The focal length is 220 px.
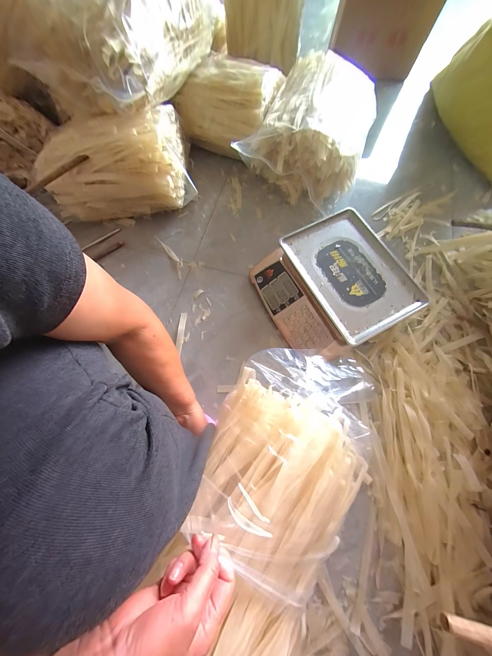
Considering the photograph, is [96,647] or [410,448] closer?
[96,647]

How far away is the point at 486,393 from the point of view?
0.551 metres

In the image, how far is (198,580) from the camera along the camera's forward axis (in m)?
0.200

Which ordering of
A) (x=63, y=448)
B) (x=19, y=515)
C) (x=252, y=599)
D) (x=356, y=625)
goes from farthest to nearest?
(x=356, y=625), (x=252, y=599), (x=63, y=448), (x=19, y=515)

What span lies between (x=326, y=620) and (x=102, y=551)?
1.981ft

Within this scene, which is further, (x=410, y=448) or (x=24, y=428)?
(x=410, y=448)

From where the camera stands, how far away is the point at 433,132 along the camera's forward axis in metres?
0.883

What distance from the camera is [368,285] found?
22.29 inches

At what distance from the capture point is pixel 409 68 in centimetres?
95.7

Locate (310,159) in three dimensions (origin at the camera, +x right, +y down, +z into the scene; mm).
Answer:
(190, -496, 651)

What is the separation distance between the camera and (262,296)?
65.0cm

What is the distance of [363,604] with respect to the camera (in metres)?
0.460

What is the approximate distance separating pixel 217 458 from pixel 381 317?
18.91 inches

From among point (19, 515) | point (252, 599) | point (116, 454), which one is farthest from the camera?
point (252, 599)

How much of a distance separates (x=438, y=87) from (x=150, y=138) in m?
1.122

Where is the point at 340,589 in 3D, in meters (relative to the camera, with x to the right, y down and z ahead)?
(0.199, 0.551, 0.467)

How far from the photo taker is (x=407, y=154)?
903 millimetres

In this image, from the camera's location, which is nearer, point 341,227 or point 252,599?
point 252,599

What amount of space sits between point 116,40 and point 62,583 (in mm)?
897

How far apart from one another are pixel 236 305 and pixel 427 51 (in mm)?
1345

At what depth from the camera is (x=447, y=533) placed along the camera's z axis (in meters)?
0.453

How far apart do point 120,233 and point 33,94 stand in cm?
47.1

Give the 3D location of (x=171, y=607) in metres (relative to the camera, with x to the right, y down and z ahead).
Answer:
(-0.063, 0.234, 0.186)
